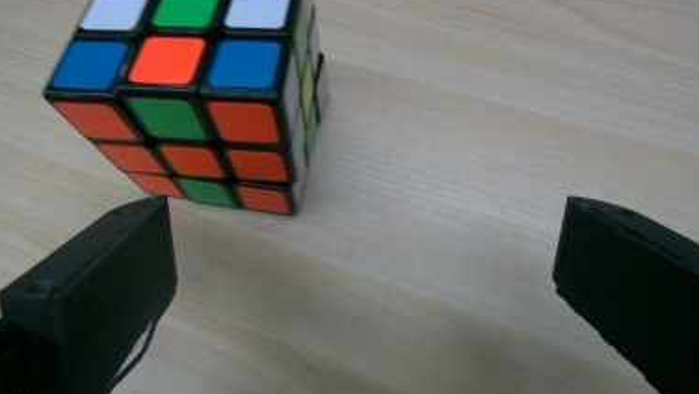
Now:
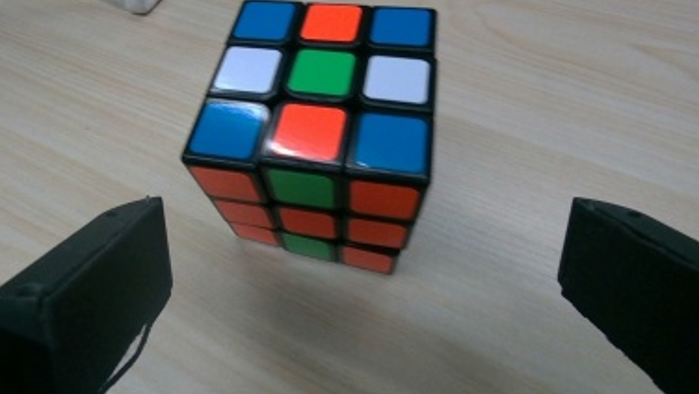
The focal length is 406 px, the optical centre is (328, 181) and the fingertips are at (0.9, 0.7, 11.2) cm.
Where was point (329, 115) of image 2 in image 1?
[189, 45]
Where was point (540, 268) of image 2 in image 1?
[436, 199]
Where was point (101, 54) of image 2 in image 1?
[10, 31]
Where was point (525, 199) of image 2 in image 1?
[424, 137]
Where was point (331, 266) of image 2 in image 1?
[236, 213]
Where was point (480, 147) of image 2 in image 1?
[383, 93]
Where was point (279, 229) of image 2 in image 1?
[173, 174]
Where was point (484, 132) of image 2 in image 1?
[387, 79]
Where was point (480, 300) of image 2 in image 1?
[378, 232]
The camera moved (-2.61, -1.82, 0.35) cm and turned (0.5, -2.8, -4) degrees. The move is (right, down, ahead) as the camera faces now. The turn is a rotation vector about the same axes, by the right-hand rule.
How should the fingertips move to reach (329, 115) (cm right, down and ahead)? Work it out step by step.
Same point in image 1: (189, 45)
Lens distortion: small
With the camera's turn undone = (189, 45) rotated by (-0.5, 2.8, 4) degrees = (221, 42)
Disparity in x = 221 - 329 = -108 px
Pixels from centre = 221 - 328 = -107 px
Depth = (focal length * move right - pixels from centre * move ahead) / disparity = (406 * (-2.61) - (-107) * 0.35) / (-108) = (-1059.66 - (-37.45)) / (-108) = -1022.21 / (-108) = 9.5 cm
Right of the camera = (x - centre x) * depth / focal length = (329 - 328) * 9.5 / 406 = 0.0 cm
Down from the camera = (y - centre y) * depth / focal length = (115 - 181) * 9.5 / 406 = -1.5 cm
From the fingertips = (right, down, depth) - fingertips = (0.0, -1.5, 9.5) - (0.9, 0.7, 11.2) = (-0.9, -2.2, -1.7) cm
Would the fingertips close on that exact spot? no
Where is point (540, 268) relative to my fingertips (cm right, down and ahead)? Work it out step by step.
Same point in image 1: (436, 199)
Lens distortion: small
With the camera's turn undone = (436, 199) rotated by (-0.5, 2.8, 4) degrees = (456, 211)
Disparity in x = 456 - 540 = -84 px
Pixels from centre = 456 - 328 = 128 px
Depth = (focal length * move right - pixels from centre * move ahead) / disparity = (406 * (-2.61) - 128 * 0.35) / (-84) = (-1059.66 - 44.8) / (-84) = -1104.46 / (-84) = 13.1 cm
Right of the camera = (x - centre x) * depth / focal length = (540 - 328) * 13.1 / 406 = 6.8 cm
Down from the camera = (y - centre y) * depth / focal length = (268 - 181) * 13.1 / 406 = 2.8 cm
From the fingertips = (right, down, depth) - fingertips = (6.8, 2.8, 13.1) - (0.9, 0.7, 11.2) = (5.9, 2.1, 1.9) cm
Would the fingertips close on that exact spot? no
